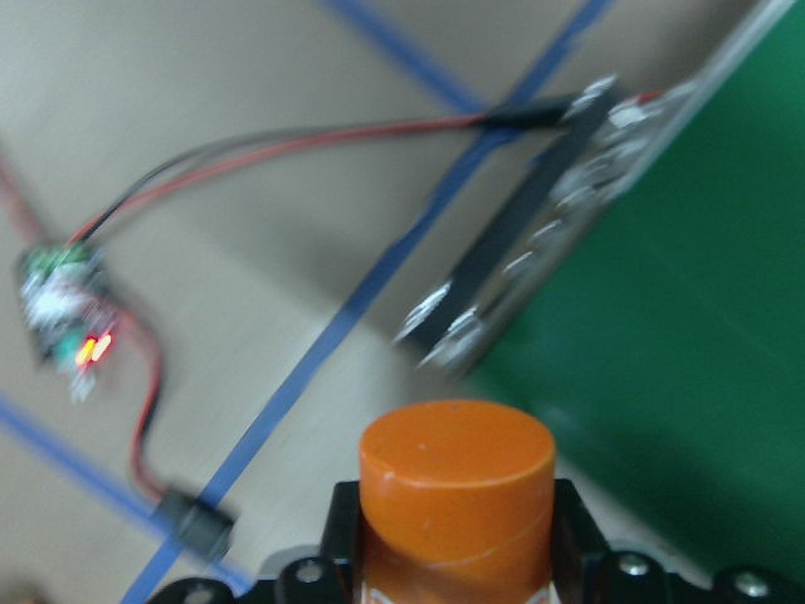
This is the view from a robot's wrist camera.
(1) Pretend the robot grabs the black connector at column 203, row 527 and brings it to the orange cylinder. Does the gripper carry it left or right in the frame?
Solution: right
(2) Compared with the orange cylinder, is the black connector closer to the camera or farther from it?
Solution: farther
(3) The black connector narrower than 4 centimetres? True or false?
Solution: true
